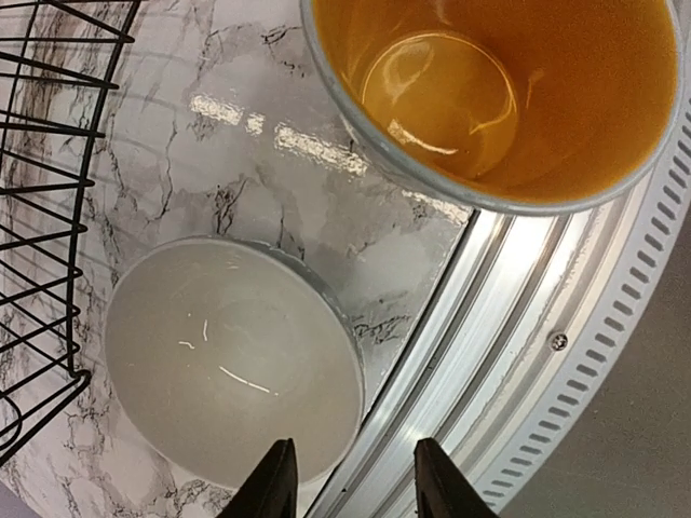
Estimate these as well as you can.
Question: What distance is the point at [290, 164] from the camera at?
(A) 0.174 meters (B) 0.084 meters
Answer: A

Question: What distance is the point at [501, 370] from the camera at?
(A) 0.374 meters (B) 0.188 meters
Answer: B

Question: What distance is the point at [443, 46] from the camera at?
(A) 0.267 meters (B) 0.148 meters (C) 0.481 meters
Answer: B

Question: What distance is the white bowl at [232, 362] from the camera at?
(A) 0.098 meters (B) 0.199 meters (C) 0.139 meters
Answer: B

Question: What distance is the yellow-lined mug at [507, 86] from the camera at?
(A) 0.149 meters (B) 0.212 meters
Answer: A

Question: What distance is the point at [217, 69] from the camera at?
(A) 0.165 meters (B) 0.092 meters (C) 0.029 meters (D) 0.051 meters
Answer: A

